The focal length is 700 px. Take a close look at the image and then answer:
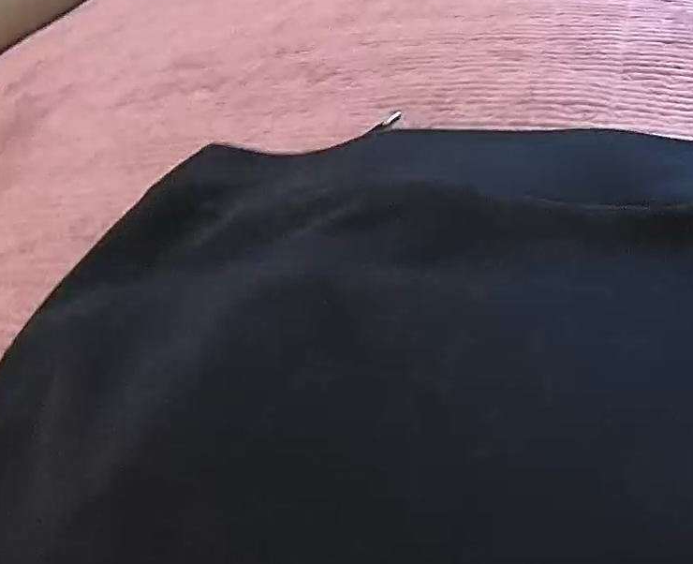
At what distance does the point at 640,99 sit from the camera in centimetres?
43.9

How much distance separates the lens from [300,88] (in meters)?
0.570

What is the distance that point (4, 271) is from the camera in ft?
1.549

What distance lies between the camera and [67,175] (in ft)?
1.862

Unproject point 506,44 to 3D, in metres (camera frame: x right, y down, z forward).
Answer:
(0.125, -0.205, 0.559)

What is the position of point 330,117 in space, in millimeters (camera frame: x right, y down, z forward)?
(-16, -122, 510)

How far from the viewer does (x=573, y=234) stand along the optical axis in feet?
0.785

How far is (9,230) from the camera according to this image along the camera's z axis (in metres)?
0.523

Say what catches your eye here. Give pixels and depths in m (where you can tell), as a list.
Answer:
- dark navy garment [548, 370]
- pink quilted bedspread [595, 5]: 0.613 m

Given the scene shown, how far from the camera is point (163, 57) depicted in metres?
0.758

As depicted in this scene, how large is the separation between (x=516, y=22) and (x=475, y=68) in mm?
112

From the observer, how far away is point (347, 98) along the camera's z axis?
53.2cm
